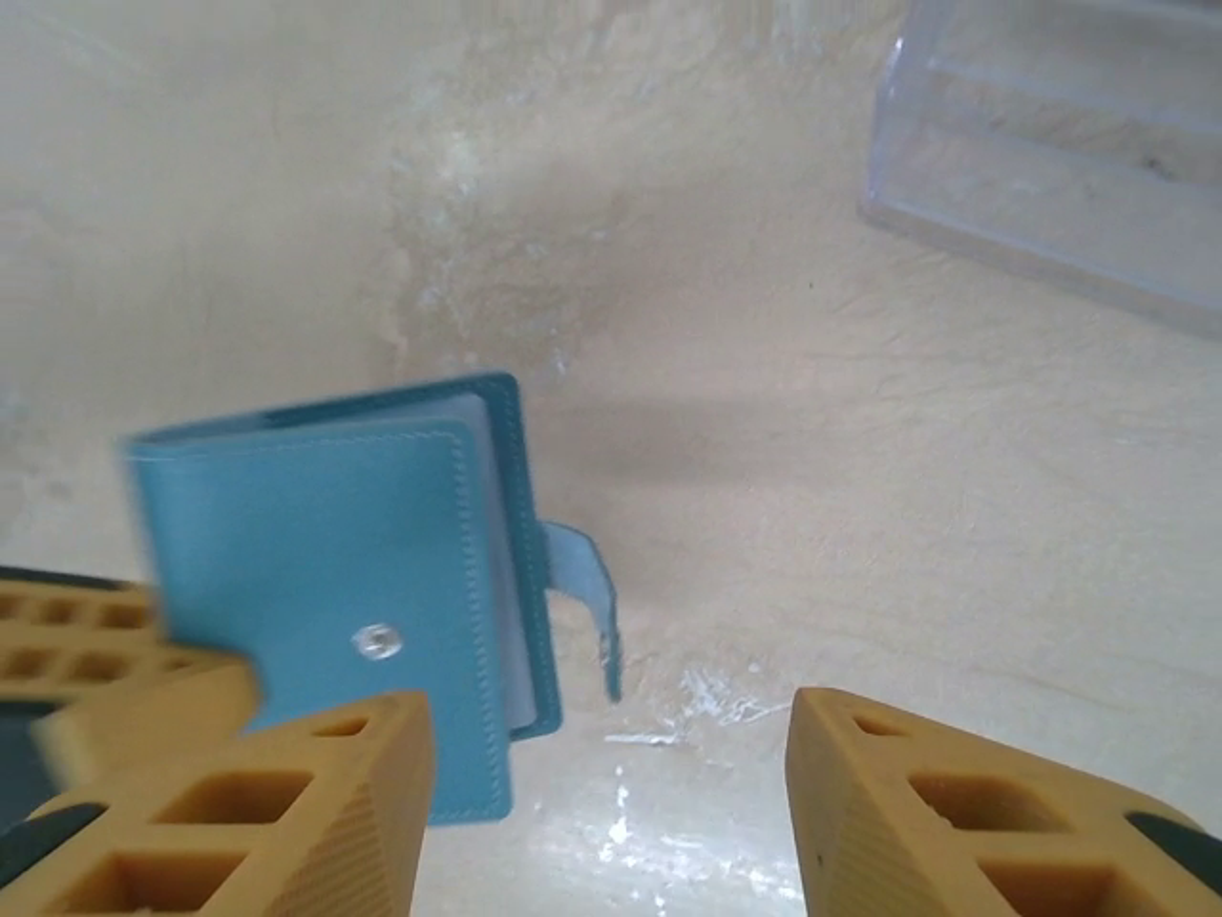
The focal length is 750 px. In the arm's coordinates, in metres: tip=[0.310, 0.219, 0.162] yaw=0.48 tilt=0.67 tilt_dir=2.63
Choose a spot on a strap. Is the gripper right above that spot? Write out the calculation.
Strap: pixel (579, 574)
Spot straight below the gripper: (811, 602)
Error right in the image ≈ -0.049 m
Error up in the image ≈ 0.011 m
Image right, in the arm's axes = (cos(yaw), sin(yaw)) = (cos(0.48), sin(0.48)) = (0.887, 0.462)
Image up, in the arm's axes = (-sin(yaw), cos(yaw)) = (-0.462, 0.887)
Move = error right × image right + error up × image up = -0.049 × (0.887, 0.462) + 0.011 × (-0.462, 0.887) = (-0.049, -0.013) m
New position = tip + move = (0.310, 0.219) + (-0.049, -0.013) = (0.261, 0.206) m
Distance to move = √((-0.049)² + (-0.013)²) = 0.051 m
Lined up (within 0.02 m)? 0.051 ≥ 0.02, so no
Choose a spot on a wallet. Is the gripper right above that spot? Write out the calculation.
Wallet: pixel (358, 545)
Spot straight below the gripper: (811, 602)
Error right in the image ≈ -0.072 m
Error up in the image ≈ 0.020 m
Image right, in the arm's axes = (cos(yaw), sin(yaw)) = (cos(0.48), sin(0.48)) = (0.887, 0.462)
Image up, in the arm's axes = (-sin(yaw), cos(yaw)) = (-0.462, 0.887)
Move = error right × image right + error up × image up = -0.072 × (0.887, 0.462) + 0.020 × (-0.462, 0.887) = (-0.073, -0.016) m
New position = tip + move = (0.310, 0.219) + (-0.073, -0.016) = (0.237, 0.203) m
Distance to move = √((-0.073)² + (-0.016)²) = 0.075 m
Lined up (within 0.02 m)? 0.075 ≥ 0.02, so no
